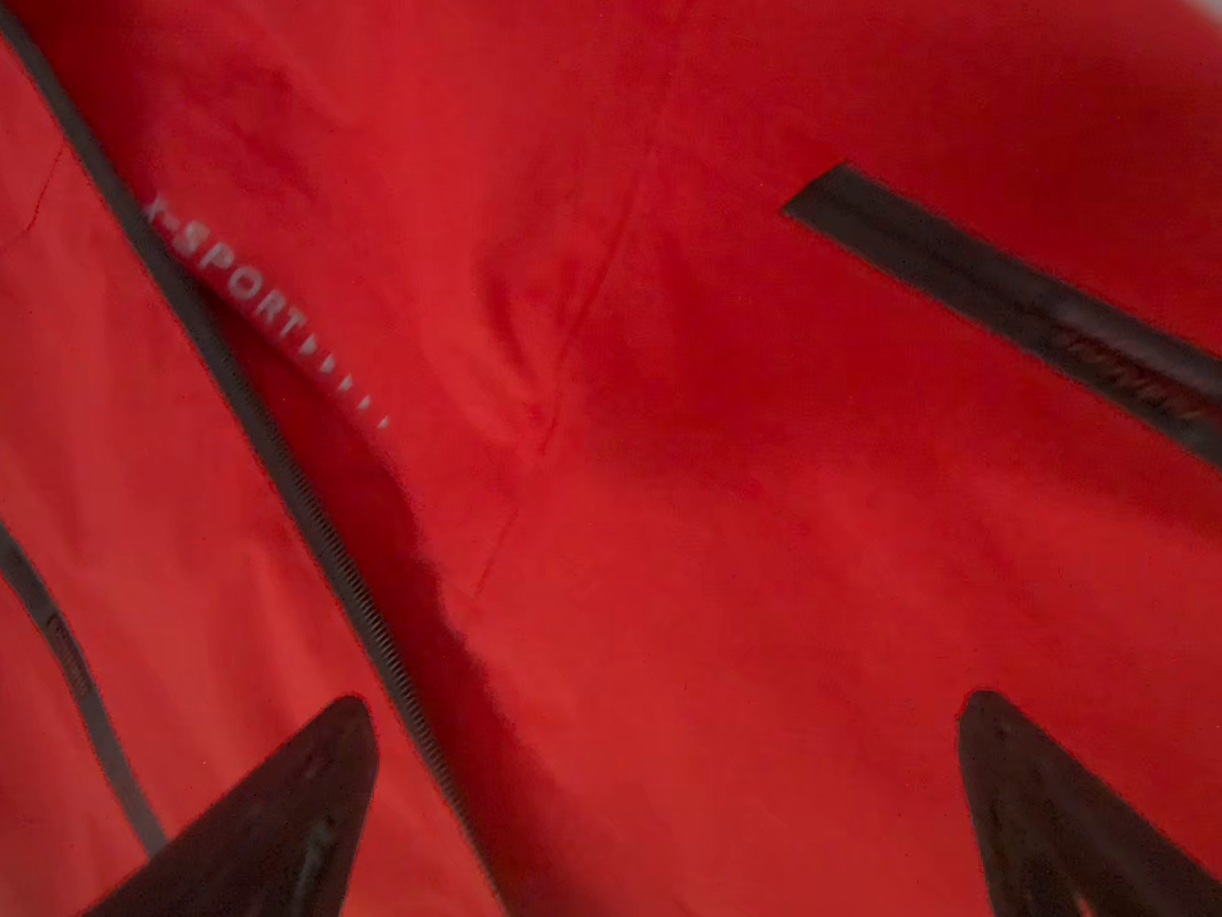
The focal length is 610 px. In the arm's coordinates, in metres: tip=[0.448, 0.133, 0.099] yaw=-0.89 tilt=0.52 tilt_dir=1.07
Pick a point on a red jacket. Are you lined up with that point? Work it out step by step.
Red jacket: at (754, 468)
Spot straight below the gripper: (710, 628)
Error right in the image: about 0.011 m
Error up in the image: about 0.035 m
Image right, in the arm's axes = (cos(yaw), sin(yaw)) = (cos(-0.89), sin(-0.89)) = (0.629, -0.777)
Image up, in the arm's axes = (-sin(yaw), cos(yaw)) = (0.777, 0.629)
Move = error right * image right + error up * image up = 0.011 * (0.629, -0.777) + 0.035 * (0.777, 0.629) = (0.034, 0.013) m
Target = tip + move = (0.448, 0.133) + (0.034, 0.013) = (0.482, 0.146) m
Length of the move = sqrt(0.034^2 + 0.013^2) = 0.036 m
Lined up (within 0.02 m)? 0.036 >= 0.02, so no
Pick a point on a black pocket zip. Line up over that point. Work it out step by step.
Black pocket zip: at (1172, 385)
Spot straight below the gripper: (710, 628)
Error right in the image: about 0.096 m
Error up in the image: about 0.053 m
Image right, in the arm's axes = (cos(yaw), sin(yaw)) = (cos(-0.89), sin(-0.89)) = (0.629, -0.777)
Image up, in the arm's axes = (-sin(yaw), cos(yaw)) = (0.777, 0.629)
Move = error right * image right + error up * image up = 0.096 * (0.629, -0.777) + 0.053 * (0.777, 0.629) = (0.102, -0.041) m
Target = tip + move = (0.448, 0.133) + (0.102, -0.041) = (0.550, 0.092) m
Length of the move = sqrt(0.102^2 + (-0.041)^2) = 0.110 m
Lined up before moving (within 0.02 m)? 0.110 >= 0.02, so no
